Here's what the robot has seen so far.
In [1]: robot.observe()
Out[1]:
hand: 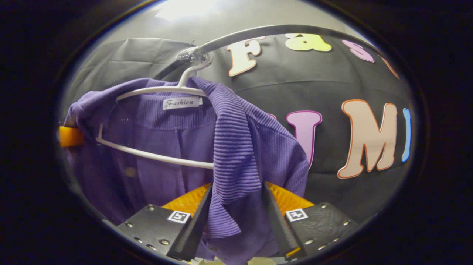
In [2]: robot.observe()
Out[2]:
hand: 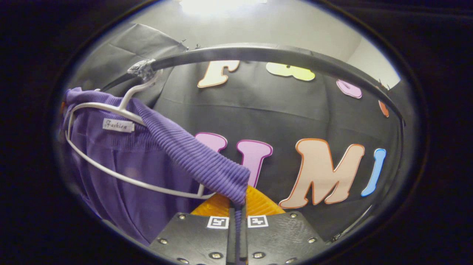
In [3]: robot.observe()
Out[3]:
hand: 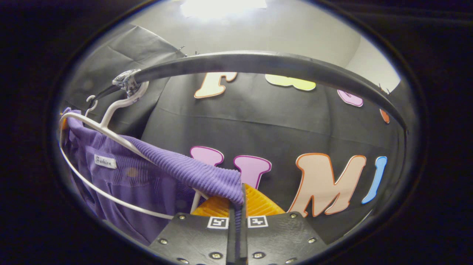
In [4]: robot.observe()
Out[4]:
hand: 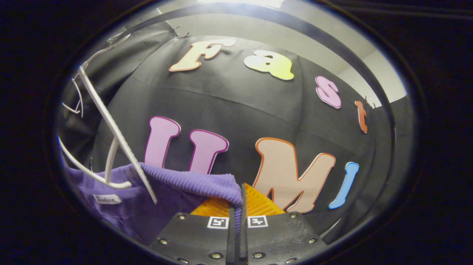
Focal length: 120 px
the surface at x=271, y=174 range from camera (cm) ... 31
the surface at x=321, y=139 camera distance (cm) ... 36
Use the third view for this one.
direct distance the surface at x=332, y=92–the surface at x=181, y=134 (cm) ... 72
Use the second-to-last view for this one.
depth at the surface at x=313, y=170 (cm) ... 30
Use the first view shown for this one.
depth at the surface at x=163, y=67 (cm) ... 49
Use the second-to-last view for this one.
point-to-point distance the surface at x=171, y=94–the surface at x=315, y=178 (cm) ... 77
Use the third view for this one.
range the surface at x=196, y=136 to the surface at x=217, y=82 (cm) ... 31
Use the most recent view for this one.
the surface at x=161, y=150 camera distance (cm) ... 33
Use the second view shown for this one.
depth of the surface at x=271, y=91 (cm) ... 43
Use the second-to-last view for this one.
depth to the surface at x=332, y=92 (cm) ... 38
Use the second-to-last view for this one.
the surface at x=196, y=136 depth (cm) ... 45
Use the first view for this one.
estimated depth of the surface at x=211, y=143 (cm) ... 14
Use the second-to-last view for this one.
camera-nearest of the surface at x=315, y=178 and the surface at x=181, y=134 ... surface at x=315, y=178
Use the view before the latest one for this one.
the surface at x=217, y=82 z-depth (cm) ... 50
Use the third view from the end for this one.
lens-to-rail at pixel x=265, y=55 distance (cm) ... 8
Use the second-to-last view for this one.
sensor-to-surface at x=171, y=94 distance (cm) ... 53
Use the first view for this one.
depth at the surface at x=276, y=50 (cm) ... 40
